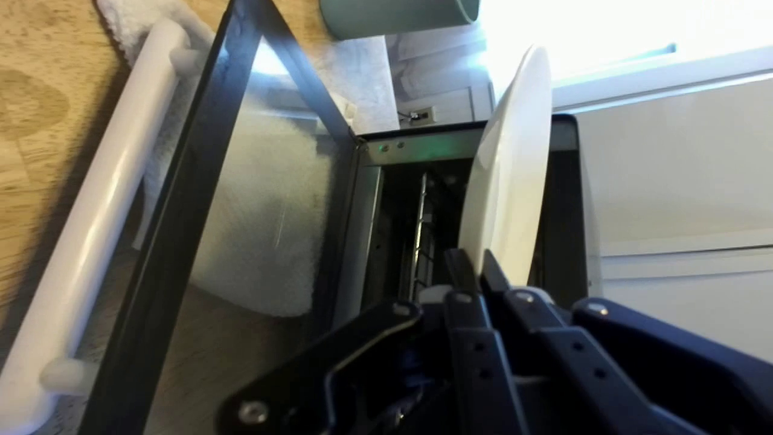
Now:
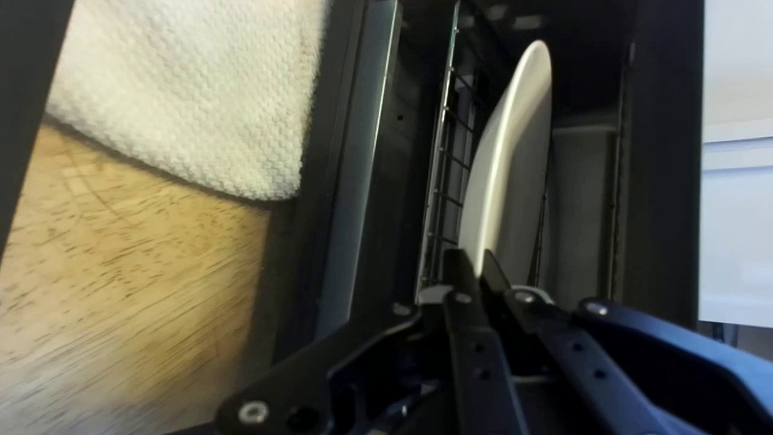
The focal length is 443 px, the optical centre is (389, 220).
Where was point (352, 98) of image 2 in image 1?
[348, 238]
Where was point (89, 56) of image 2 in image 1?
hidden
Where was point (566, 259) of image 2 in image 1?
hidden
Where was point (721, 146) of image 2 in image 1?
[633, 257]
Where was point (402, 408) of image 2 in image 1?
on the gripper
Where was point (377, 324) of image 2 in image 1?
on the gripper
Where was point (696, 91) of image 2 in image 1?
[578, 255]
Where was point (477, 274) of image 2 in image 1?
on the gripper
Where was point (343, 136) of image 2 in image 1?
[340, 267]
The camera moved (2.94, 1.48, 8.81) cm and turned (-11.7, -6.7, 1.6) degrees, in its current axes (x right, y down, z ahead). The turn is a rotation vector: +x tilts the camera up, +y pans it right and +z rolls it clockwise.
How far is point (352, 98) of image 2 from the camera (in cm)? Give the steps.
Match in image 1: (348, 238)
Lens distortion: small
Without the rotation = (348, 238) rotated by (11.7, 6.7, -1.6) degrees = (399, 147)
Shift in y = 147 - 98 = 49 px
Pixels from centre = 147 - 220 = -73 px
Depth = (focal length × move down - pixels from centre × move ahead) / shift = (443 × 1.48 - (-73) × 8.81) / 49 = (655.64 - (-643.13)) / 49 = 1298.77 / 49 = 26.5 cm
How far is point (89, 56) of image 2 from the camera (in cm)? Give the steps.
Match in image 1: hidden, so can't triangulate
Depth by eye ≈ 16.6 cm
